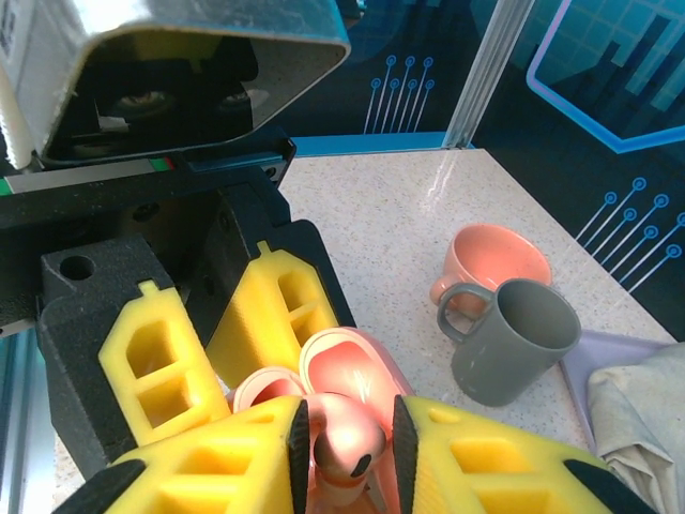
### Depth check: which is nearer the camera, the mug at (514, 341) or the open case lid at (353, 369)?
the open case lid

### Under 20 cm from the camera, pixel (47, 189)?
yes

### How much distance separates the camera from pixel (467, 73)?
approx. 77.3 cm

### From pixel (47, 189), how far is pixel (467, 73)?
approx. 81.4 cm

